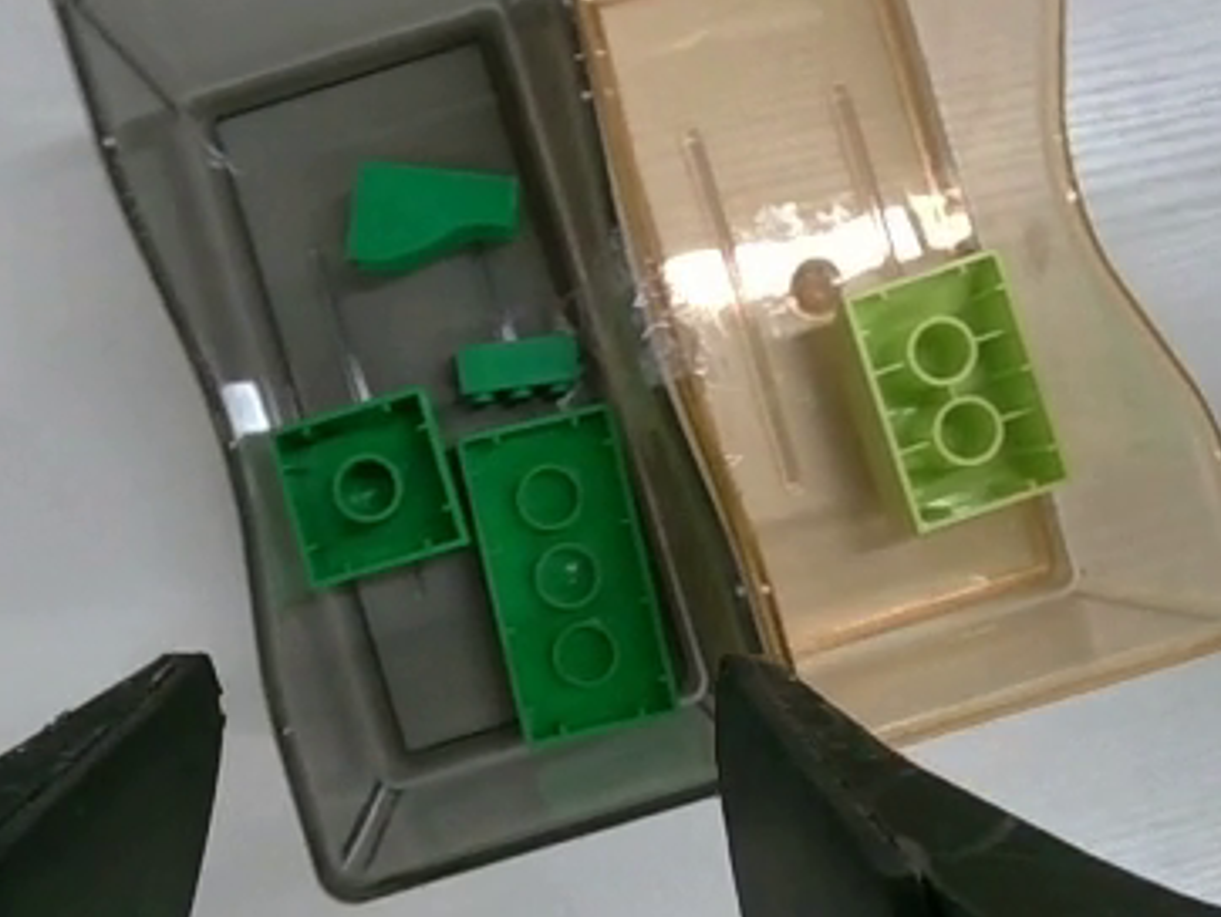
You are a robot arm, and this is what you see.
1. check: width of the tiny dark green lego @ (369, 477) < 0.02 meters?
no
2. Can you tell how far the grey box is from the camera?
0.255 meters
